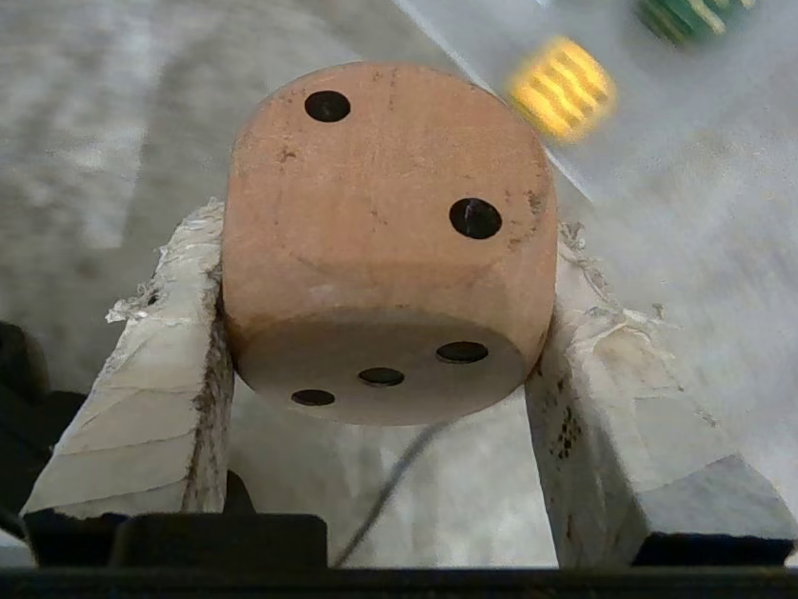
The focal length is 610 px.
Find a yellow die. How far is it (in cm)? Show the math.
Position in the image: (561, 90)
Endpoints: (533, 58), (594, 125)
Size in the image = √((594 − 533)² + (125 − 58)²) = 91 px
Real size ≈ 6.2 cm
Depth = focal length × real size / size in the image = 610 × 6.2 / 91 = 41.6 cm
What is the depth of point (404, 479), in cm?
53.1
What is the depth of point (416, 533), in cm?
54.4
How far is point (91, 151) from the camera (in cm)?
47.9
